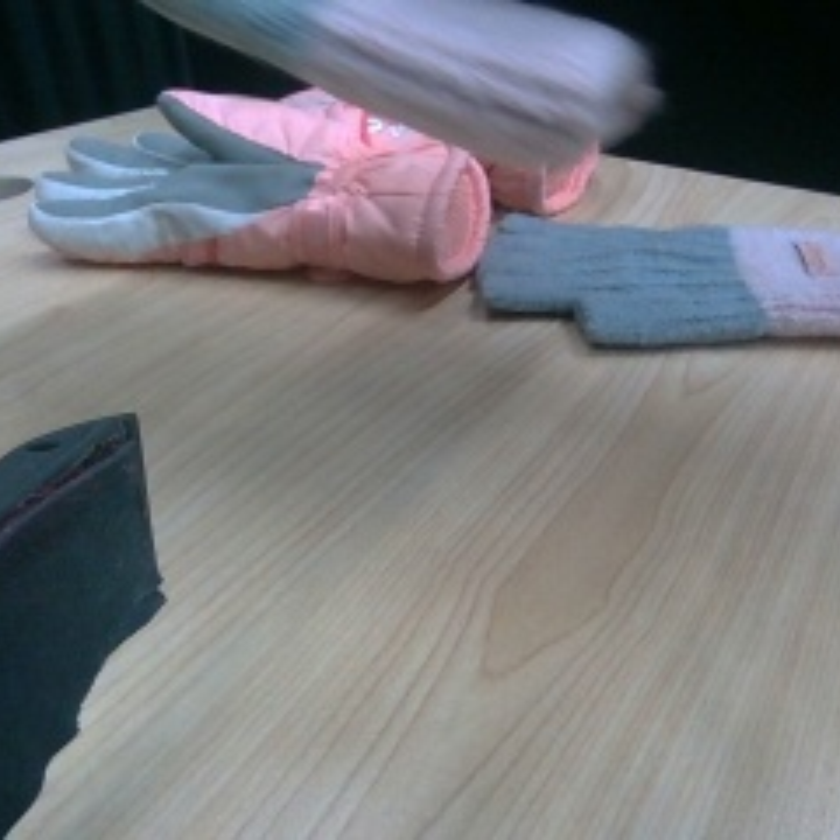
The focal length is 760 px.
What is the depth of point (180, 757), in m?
0.138
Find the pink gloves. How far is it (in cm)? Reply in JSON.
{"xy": [323, 194], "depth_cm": 29.7}
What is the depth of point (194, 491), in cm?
20.1
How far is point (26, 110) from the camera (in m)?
1.564
